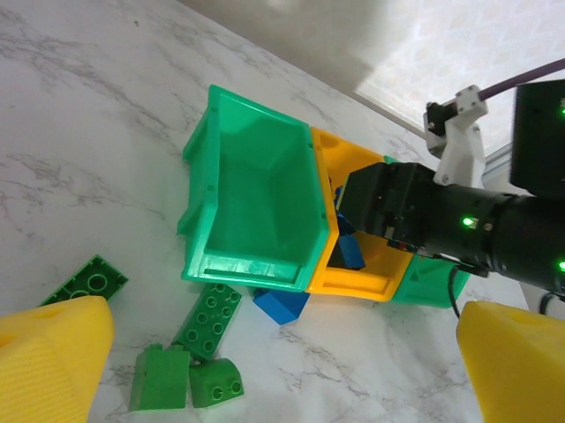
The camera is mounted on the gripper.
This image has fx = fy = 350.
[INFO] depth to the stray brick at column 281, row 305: 323 mm
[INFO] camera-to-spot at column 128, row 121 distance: 357 mm
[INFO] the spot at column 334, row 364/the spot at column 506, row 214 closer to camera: The spot at column 506, row 214
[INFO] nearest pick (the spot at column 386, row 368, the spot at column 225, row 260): The spot at column 225, row 260
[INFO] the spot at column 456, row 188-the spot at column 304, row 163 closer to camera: The spot at column 456, row 188
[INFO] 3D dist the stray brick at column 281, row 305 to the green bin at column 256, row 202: 125 mm
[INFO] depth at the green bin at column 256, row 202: 395 mm
